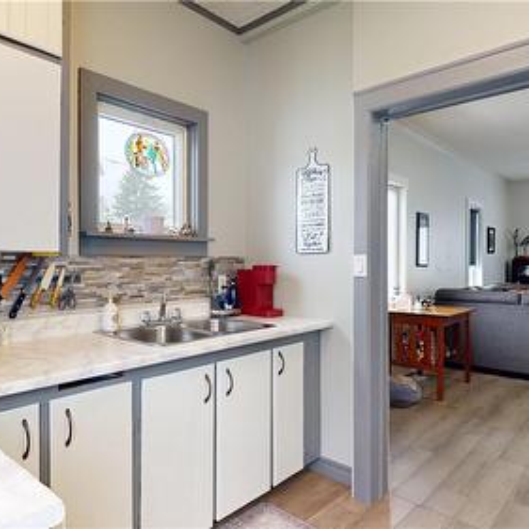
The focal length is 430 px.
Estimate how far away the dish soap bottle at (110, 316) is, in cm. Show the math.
Opposite edges: (110, 294), (109, 333)
Actual size across the view ≈ 18.8 cm
Apparent size = √((110 - 109)² + (333 - 294)²) = 39 px
Depth = focal length × actual size / apparent size = 430 × 18.8 / 39 = 207.3 cm
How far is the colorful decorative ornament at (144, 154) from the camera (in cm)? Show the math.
Opposite edges: (125, 153), (169, 153)
Actual size across the view ≈ 25.0 cm
Apparent size = 169 - 125 = 44 px
Depth = focal length × actual size / apparent size = 430 × 25.0 / 44 = 244.3 cm
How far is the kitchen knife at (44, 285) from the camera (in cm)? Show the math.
Opposite edges: (54, 262), (32, 308)
Actual size across the view ≈ 22.2 cm
Apparent size = √((54 - 32)² + (308 - 262)²) = 51 px
Depth = focal length × actual size / apparent size = 430 × 22.2 / 51 = 187.2 cm
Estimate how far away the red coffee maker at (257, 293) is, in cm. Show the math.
Opposite edges: (260, 263), (260, 317)
Actual size across the view ≈ 32.5 cm
Apparent size = 317 - 263 = 54 px
Depth = focal length × actual size / apparent size = 430 × 32.5 / 54 = 258.8 cm
